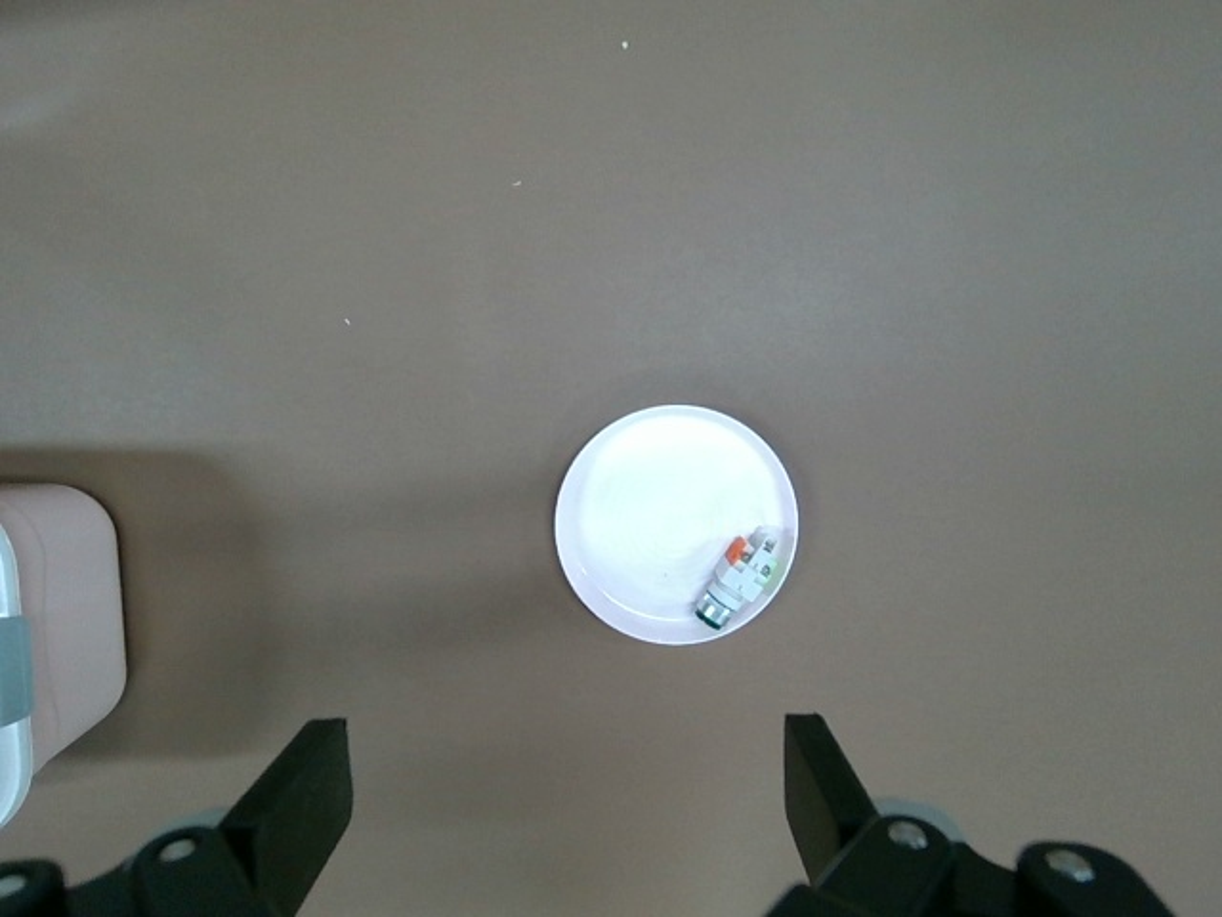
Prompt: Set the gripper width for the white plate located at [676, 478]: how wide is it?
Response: about 18.3 centimetres

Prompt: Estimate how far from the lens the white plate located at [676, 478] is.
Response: about 57.1 centimetres

